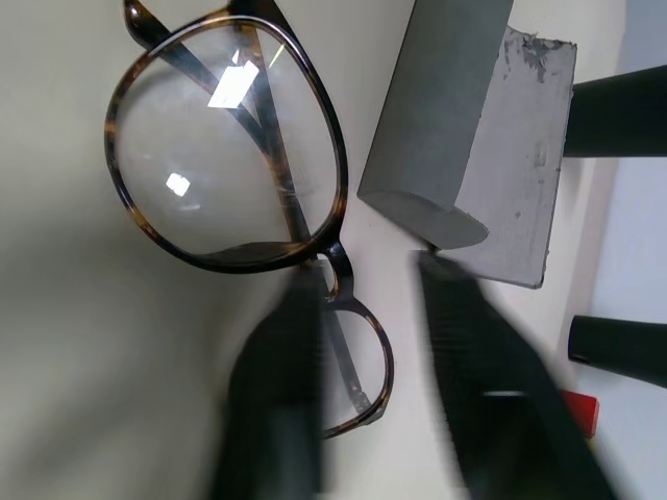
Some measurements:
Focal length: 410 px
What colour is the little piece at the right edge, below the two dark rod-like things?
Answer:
Bright red
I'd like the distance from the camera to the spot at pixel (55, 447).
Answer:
Around 7.5 centimeters
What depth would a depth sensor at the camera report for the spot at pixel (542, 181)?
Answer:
Around 20.2 centimeters
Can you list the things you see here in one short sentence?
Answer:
I can see a pair of glasses, a worn grey object, two dark rod-like pieces, a small red item and the blurry dark gripper fingers.
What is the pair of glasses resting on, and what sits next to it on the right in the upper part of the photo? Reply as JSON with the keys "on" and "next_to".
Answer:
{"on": "a pale, off-white surface", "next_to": "a grey object with a worn flat part"}
